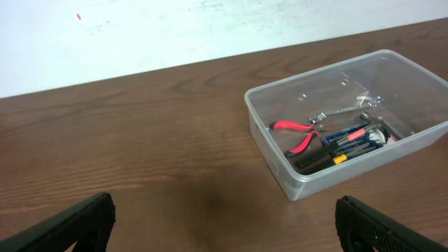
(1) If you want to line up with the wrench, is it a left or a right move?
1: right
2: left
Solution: 1
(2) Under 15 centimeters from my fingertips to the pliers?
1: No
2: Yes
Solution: 1
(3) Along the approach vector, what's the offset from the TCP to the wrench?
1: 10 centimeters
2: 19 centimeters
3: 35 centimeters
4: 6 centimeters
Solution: 3
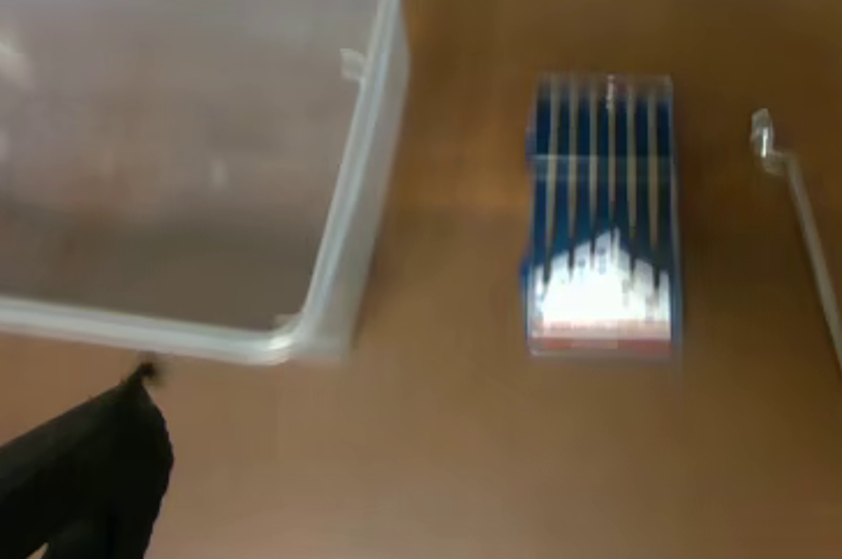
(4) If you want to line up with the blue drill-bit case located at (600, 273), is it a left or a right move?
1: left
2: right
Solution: 2
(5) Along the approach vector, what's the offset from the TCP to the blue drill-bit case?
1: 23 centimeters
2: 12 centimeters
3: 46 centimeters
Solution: 1
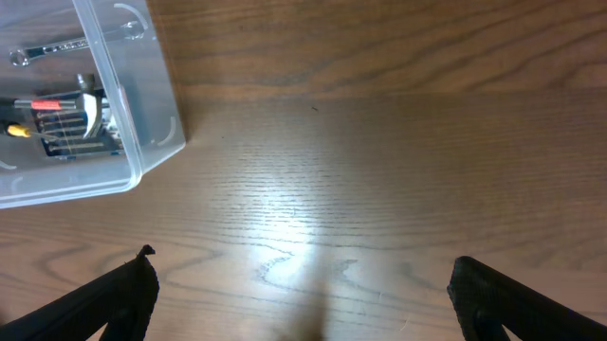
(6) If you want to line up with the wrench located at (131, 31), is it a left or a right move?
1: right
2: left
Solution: 2
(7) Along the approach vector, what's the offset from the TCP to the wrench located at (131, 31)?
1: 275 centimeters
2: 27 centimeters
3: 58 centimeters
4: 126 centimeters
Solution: 2
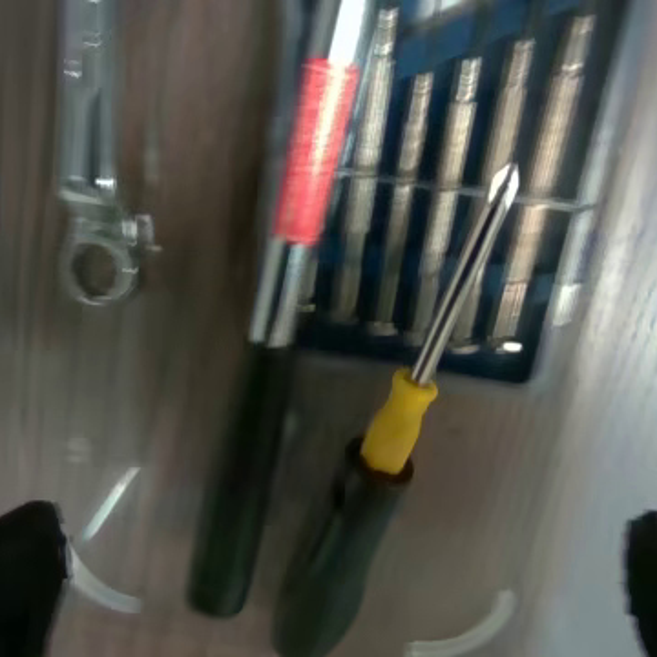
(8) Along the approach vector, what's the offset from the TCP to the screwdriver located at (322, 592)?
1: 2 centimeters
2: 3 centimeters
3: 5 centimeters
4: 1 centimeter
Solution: 3
